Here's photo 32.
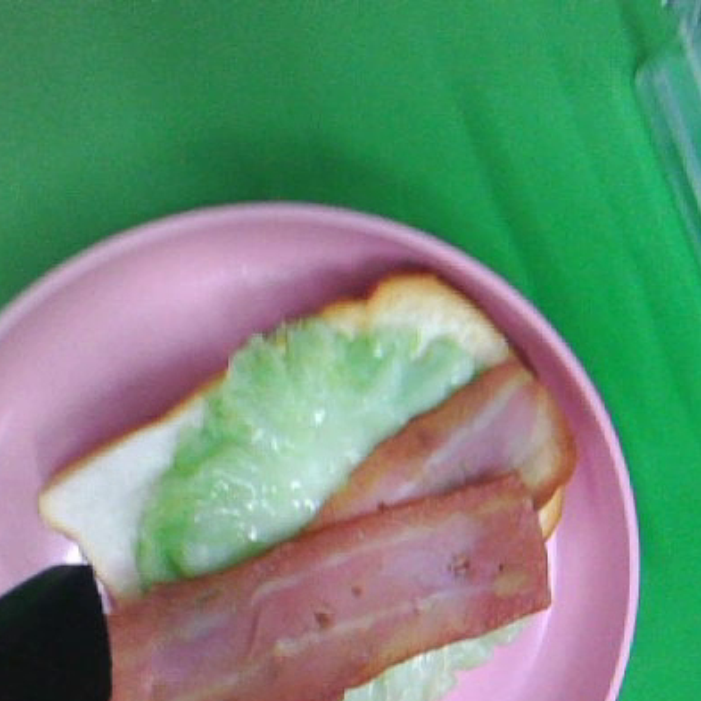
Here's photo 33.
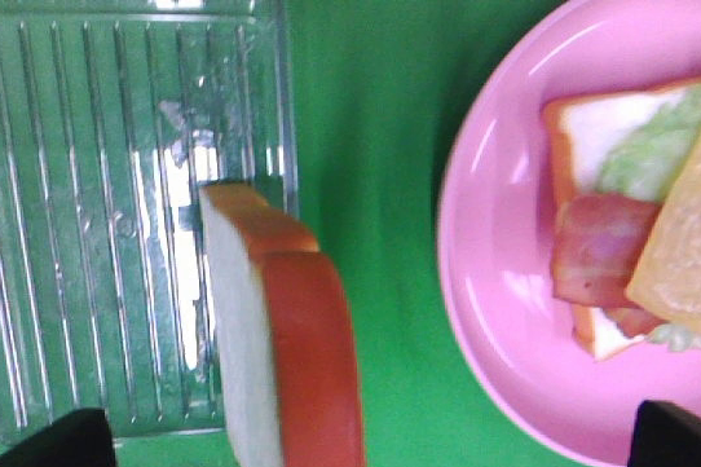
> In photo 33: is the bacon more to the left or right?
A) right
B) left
A)
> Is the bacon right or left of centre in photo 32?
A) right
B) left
B)
